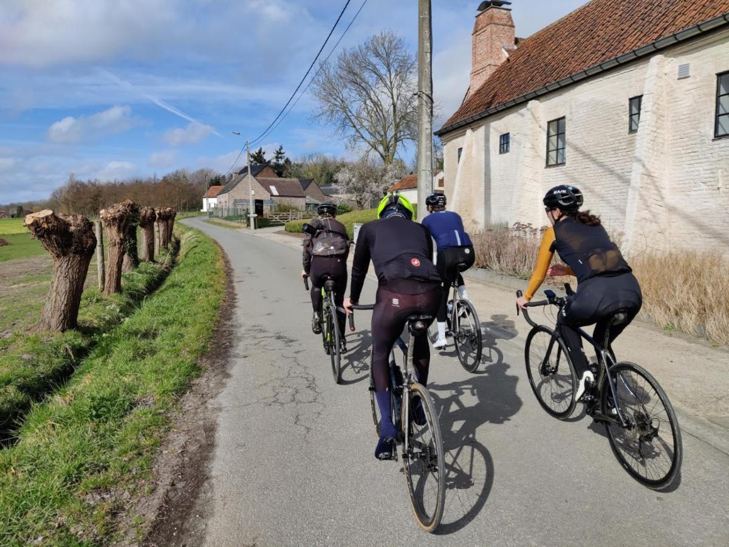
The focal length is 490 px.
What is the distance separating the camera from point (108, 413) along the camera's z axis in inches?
171

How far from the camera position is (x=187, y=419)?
4.32 metres

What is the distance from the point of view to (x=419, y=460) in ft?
9.93

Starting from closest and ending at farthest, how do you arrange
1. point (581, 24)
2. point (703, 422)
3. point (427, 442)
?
point (427, 442)
point (703, 422)
point (581, 24)

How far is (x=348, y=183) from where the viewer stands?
53.9 m

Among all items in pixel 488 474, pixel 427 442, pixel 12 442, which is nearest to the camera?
pixel 427 442

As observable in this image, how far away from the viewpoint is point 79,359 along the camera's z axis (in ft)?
23.6

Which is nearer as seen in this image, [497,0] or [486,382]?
[486,382]

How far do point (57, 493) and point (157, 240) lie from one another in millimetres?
30482

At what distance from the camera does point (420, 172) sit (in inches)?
423

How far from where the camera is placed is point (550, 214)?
3609mm

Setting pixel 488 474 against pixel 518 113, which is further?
pixel 518 113

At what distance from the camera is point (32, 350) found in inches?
270

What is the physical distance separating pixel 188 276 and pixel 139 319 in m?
5.17

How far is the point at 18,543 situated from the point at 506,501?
9.06 feet

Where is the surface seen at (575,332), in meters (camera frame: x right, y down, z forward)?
(1.58, 0.44, 3.64)

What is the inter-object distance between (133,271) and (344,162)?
2405 inches

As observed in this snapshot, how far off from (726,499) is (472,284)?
8305 mm

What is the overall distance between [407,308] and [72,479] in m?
2.51

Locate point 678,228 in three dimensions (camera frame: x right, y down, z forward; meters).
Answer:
(7.60, -1.10, 11.79)

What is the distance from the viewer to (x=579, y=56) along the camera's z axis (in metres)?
15.4

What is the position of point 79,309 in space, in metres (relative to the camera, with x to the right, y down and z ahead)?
(-5.78, 0.73, 9.88)
